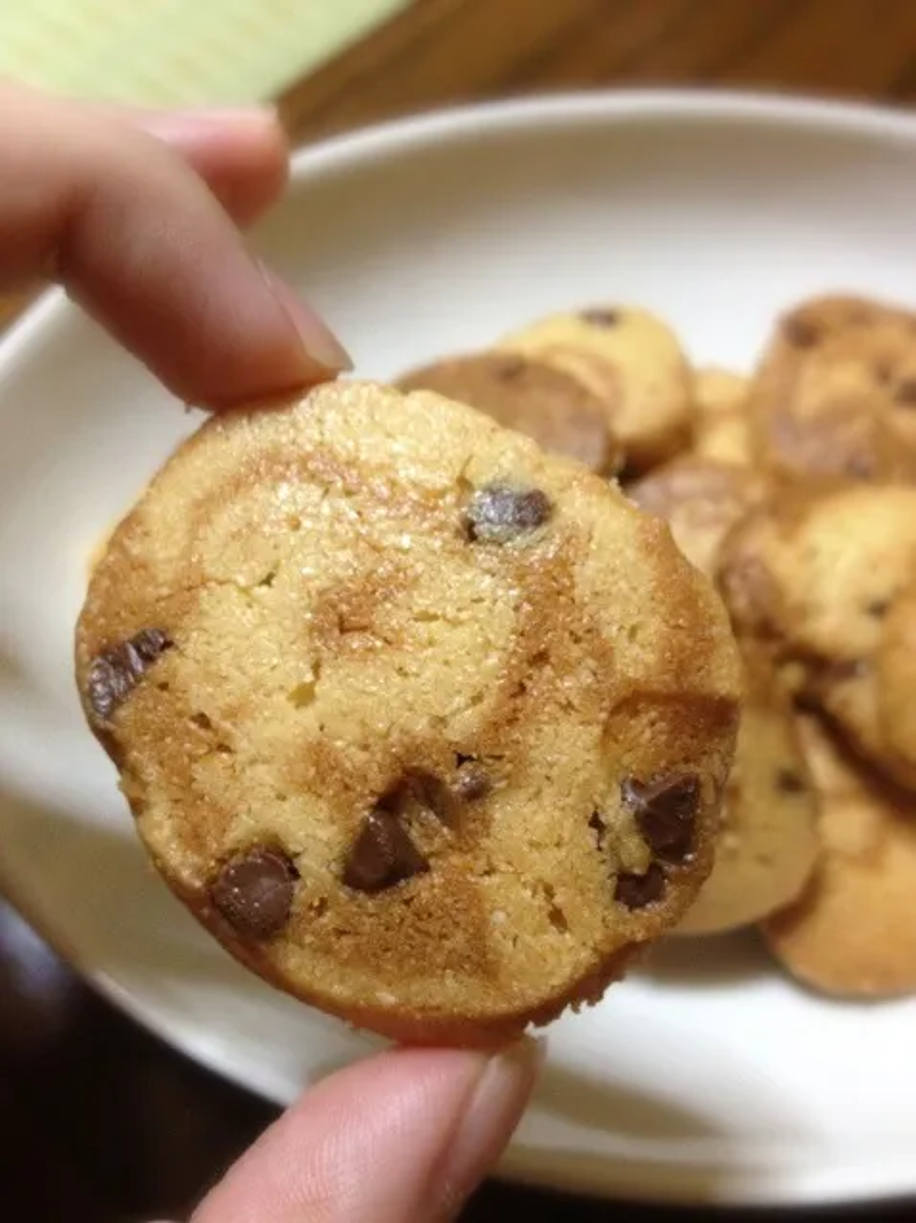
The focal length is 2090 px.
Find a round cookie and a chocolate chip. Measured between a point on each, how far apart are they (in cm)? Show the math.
Round cookie: at (411, 710), depth: about 15.8 cm
Chocolate chip: at (255, 892), depth: about 15.7 cm
Difference in the image plane: about 1.8 cm
Depth difference = 15.8 - 15.7 = 0.1 cm
Straight-line distance = sqrt(difference in the image plane^2 + depth difference^2) = sqrt(1.8^2 + 0.1^2) = 1.8 cm
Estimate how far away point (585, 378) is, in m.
0.234
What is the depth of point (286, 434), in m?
0.165
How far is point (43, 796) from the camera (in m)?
0.209
